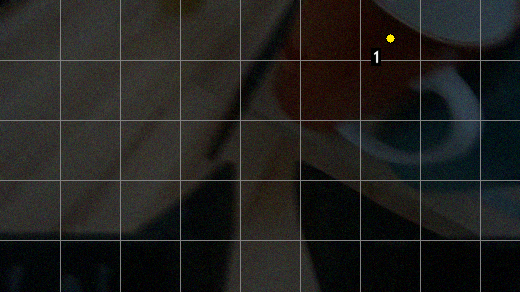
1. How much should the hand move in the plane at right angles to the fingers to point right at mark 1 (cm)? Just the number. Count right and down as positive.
5.0, -4.7
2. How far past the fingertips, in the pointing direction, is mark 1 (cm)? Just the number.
3.2
